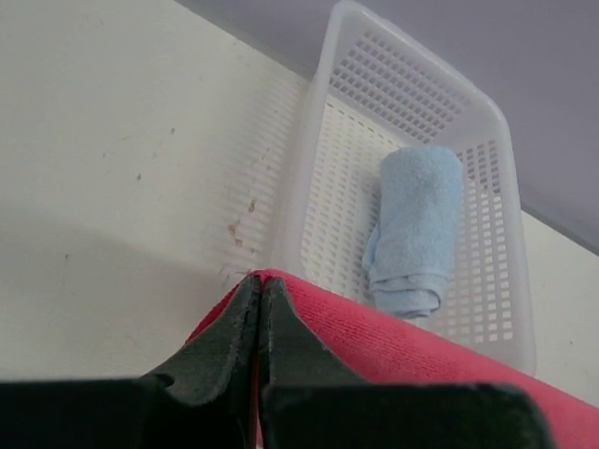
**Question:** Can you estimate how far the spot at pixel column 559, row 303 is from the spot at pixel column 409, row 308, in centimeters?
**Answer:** around 37.5 cm

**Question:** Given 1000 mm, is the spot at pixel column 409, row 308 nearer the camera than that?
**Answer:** yes

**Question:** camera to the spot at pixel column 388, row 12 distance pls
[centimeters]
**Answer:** around 50.0 cm

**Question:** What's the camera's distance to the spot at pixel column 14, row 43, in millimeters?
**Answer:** around 369 mm

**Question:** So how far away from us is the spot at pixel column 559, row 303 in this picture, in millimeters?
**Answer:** around 665 mm

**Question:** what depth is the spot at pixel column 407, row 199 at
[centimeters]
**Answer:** around 46.8 cm

